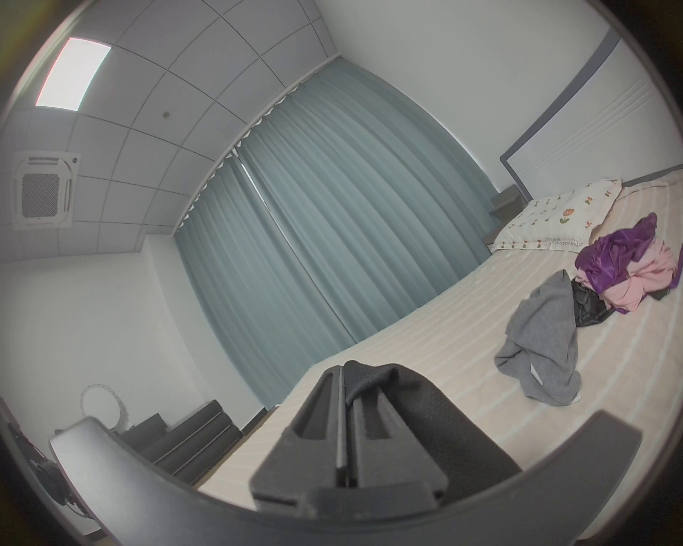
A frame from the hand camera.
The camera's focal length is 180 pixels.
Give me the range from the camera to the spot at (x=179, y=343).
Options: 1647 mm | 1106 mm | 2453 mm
1647 mm
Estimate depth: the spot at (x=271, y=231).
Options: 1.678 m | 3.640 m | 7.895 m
1.678 m
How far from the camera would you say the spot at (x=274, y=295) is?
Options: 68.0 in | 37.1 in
68.0 in
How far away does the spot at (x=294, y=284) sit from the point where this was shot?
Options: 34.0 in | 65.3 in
65.3 in
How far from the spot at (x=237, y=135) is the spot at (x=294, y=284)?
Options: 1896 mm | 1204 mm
1896 mm
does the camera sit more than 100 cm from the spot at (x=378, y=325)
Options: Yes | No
Yes
